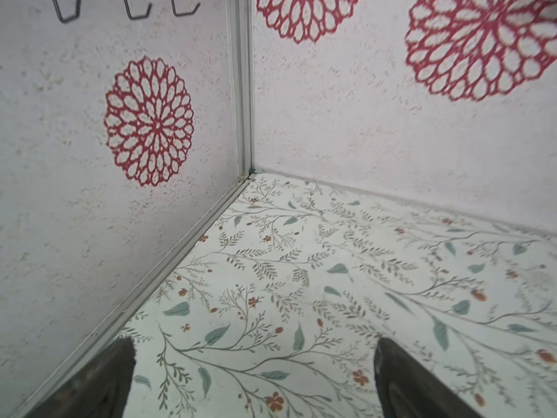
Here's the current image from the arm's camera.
Of the point at (30, 219) and the point at (135, 113), the one with the larger depth is the point at (135, 113).
Seen from the camera, the point at (41, 116) lies at a depth of 9 inches.
Relative to the camera, the point at (117, 74) sits at a depth of 11 inches.
The depth of the point at (357, 19) is 16 inches.
From where the picture was taken, the point at (274, 25) is about 18 inches away.
